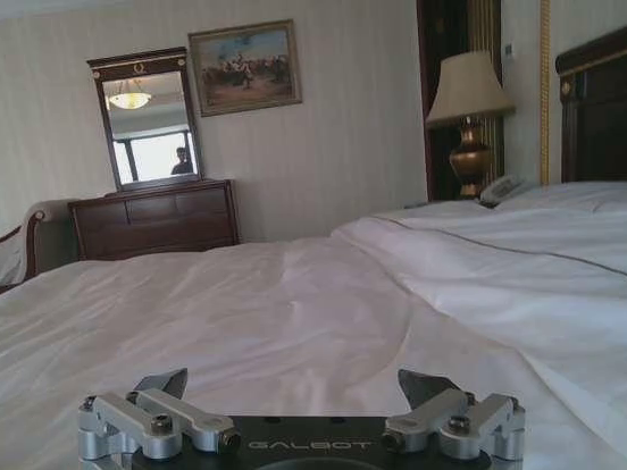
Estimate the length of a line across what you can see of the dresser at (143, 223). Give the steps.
Actual size ≈ 113.8 cm
Endpoints: (76, 233), (234, 210)
Apparent size = sqrt((234 - 76)^2 + (233 - 210)^2) = 160 px
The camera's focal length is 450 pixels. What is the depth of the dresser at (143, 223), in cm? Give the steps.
Distance = focal length * actual size / apparent size = 450 * 113.8 / 160 = 320.1 cm
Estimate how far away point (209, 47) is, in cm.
336.0
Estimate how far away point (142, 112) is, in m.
3.44
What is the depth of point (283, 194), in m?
3.64
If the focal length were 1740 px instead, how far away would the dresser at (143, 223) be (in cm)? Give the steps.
Distance = focal length * actual size / apparent size = 1740 * 113.8 / 160 = 1237.6 cm
